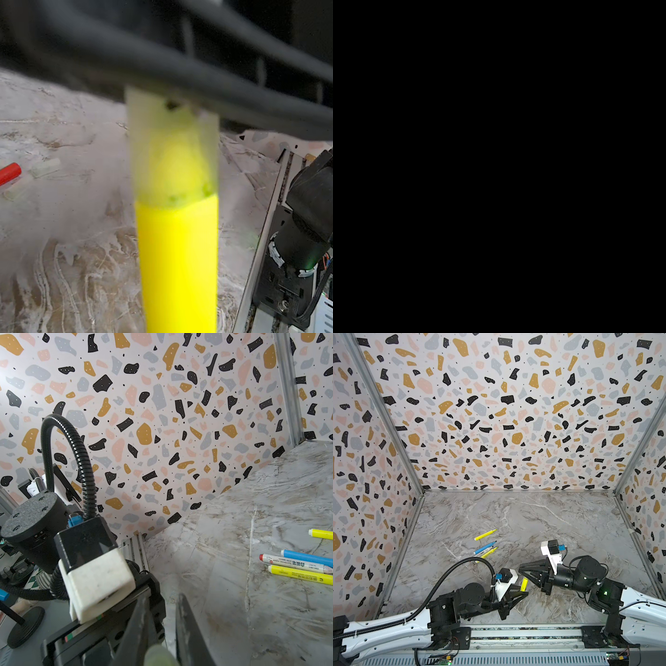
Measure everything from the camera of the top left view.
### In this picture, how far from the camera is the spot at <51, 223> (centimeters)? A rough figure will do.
38

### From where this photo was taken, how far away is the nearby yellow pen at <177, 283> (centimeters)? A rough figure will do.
6

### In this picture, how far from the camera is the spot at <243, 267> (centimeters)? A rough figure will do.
40

